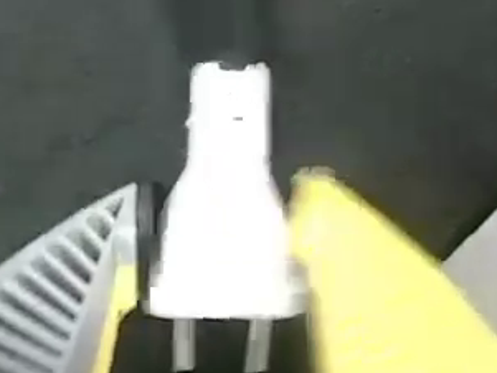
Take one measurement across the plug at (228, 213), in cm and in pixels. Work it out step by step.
Real span: about 3.8 cm
Edges: (224, 319), (235, 69)
Apparent span = sqrt((235 - 224)^2 + (319 - 69)^2) = 250 px
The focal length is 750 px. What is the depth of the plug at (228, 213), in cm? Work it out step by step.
Depth = focal length * real span / apparent span = 750 * 3.8 / 250 = 11.4 cm
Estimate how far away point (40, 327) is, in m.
0.095
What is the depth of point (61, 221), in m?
0.121
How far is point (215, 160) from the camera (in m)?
0.114
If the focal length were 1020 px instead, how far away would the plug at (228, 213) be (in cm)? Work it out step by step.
Depth = focal length * real span / apparent span = 1020 * 3.8 / 250 = 15.5 cm
